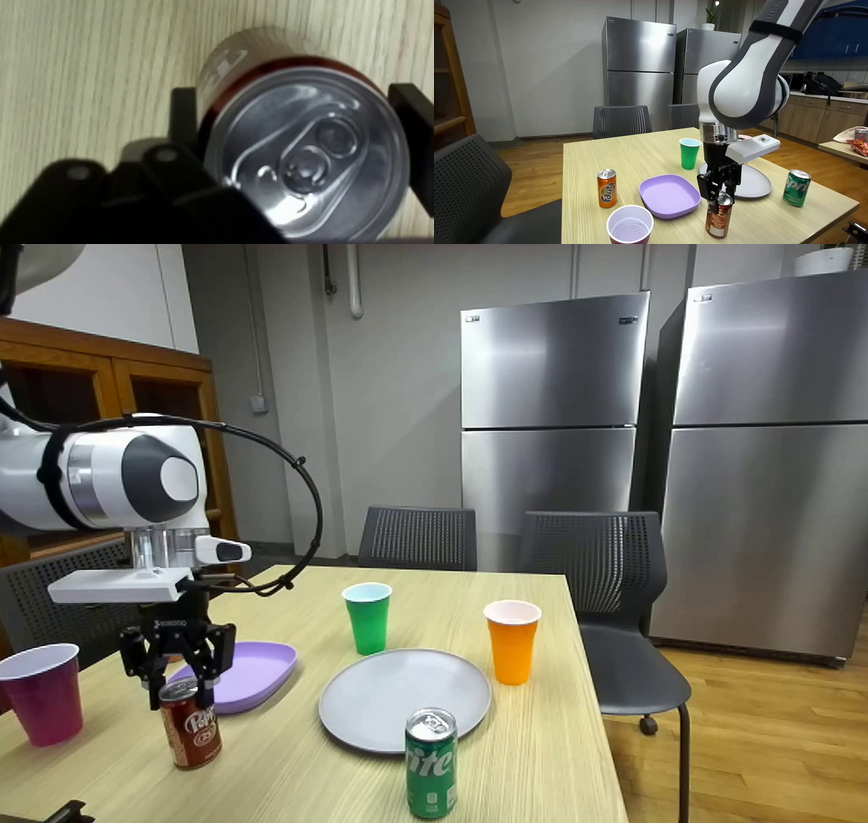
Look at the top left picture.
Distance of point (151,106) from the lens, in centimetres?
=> 25.6 cm
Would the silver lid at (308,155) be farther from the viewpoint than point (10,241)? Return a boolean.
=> true
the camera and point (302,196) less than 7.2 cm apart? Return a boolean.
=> false
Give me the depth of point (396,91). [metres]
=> 0.161 m
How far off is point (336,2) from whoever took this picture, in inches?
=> 9.8 in
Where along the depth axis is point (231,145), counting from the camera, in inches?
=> 5.9 in
